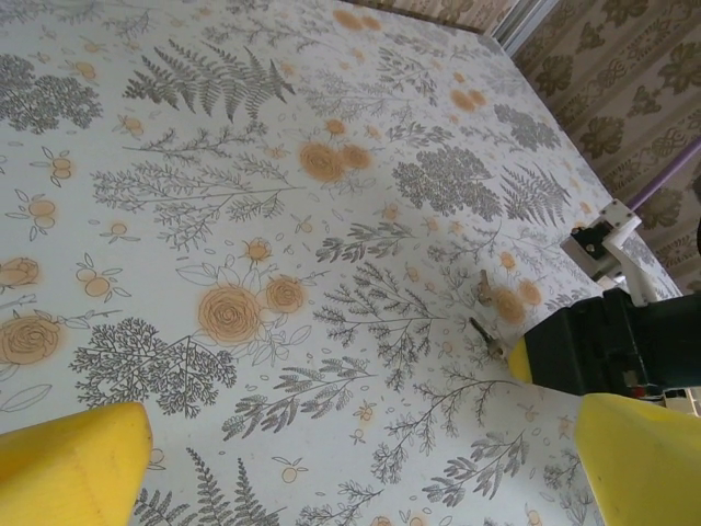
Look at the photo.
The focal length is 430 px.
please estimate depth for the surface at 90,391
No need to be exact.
around 22 cm
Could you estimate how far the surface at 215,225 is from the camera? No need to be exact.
around 30 cm
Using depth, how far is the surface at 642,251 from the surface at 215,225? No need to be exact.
around 58 cm
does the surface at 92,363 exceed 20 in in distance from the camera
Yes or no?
no
